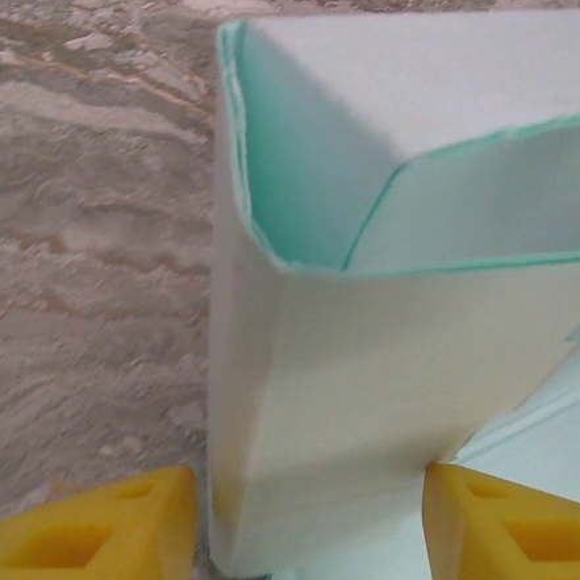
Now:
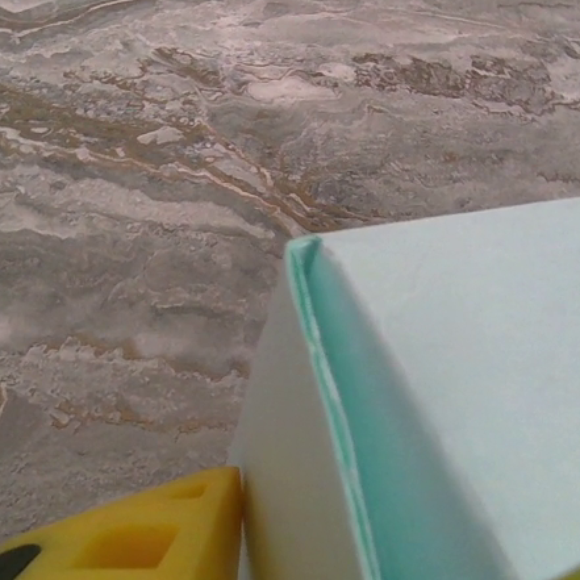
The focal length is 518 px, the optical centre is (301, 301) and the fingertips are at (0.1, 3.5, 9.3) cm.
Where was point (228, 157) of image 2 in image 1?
[160, 65]
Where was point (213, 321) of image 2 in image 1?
[142, 219]
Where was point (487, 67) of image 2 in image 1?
out of view
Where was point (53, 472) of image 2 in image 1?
out of view
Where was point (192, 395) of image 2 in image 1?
[120, 286]
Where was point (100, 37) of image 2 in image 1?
out of view
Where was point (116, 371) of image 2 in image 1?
[42, 263]
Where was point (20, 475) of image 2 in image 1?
out of view
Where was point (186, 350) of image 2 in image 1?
[114, 245]
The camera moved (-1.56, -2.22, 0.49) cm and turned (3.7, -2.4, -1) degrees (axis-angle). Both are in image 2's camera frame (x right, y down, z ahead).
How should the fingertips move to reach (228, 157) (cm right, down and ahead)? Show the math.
In image 1: (160, 65)
Lens distortion: small
With the camera's turn undone = (160, 65) rotated by (-3.7, 2.4, 1) degrees = (190, 104)
Parallax in y = 104 − 157 = -53 px
Pixels from centre = 104 − 301 = -197 px
Depth = (focal length × move down − pixels from centre × move ahead) / parallax = (518 × (-2.22) − (-197) × 0.49) / (-53) = (-1149.96 − (-96.53)) / (-53) = -1053.43 / (-53) = 19.9 cm
Right of the camera = (x − centre x) × depth / focal length = (228 − 301) × 19.9 / 518 = -2.8 cm
Down from the camera = (y − centre y) × depth / focal length = (157 − 301) × 19.9 / 518 = -5.5 cm
Offset = (right, down, depth) − fingertips = (-2.8, -5.5, 19.9) − (0.1, 3.5, 9.3) = (-2.9, -9.0, 10.6) cm
Is that point where the fingertips would close? no
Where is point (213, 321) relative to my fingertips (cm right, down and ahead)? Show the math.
In image 1: (142, 219)
Lens distortion: small
With the camera's turn undone = (142, 219) rotated by (-3.7, 2.4, 1) degrees = (168, 251)
Parallax in y = 251 − 321 = -70 px
Pixels from centre = 251 − 301 = -50 px
Depth = (focal length × move down − pixels from centre × move ahead) / parallax = (518 × (-2.22) − (-50) × 0.49) / (-70) = (-1149.96 − (-24.5)) / (-70) = -1125.46 / (-70) = 16.1 cm
Right of the camera = (x − centre x) × depth / focal length = (213 − 301) × 16.1 / 518 = -2.7 cm
Down from the camera = (y − centre y) × depth / focal length = (321 − 301) × 16.1 / 518 = 0.6 cm
Offset = (right, down, depth) − fingertips = (-2.7, 0.6, 16.1) − (0.1, 3.5, 9.3) = (-2.8, -2.9, 6.8) cm
Is that point where the fingertips would close? no
